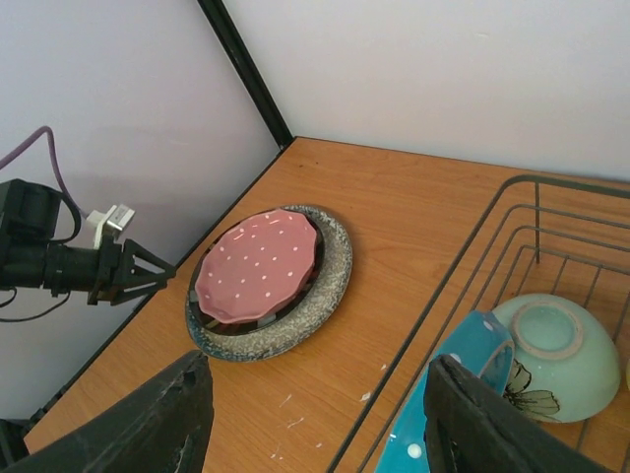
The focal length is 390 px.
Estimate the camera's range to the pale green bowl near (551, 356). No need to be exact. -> Approximately 31 centimetres.
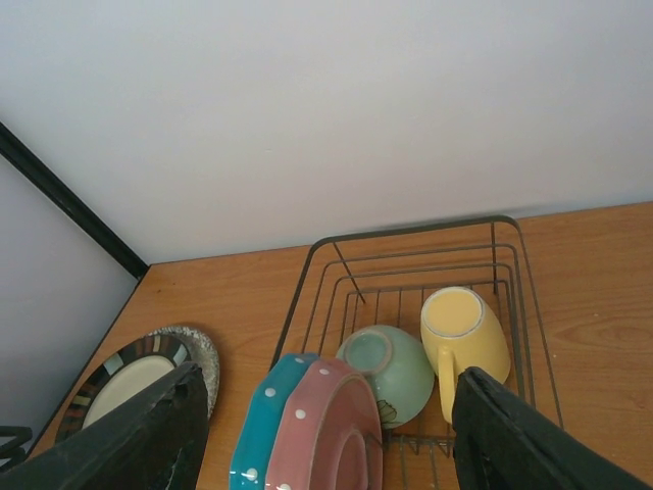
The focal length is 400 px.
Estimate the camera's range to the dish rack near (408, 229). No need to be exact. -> Approximately 63 centimetres.
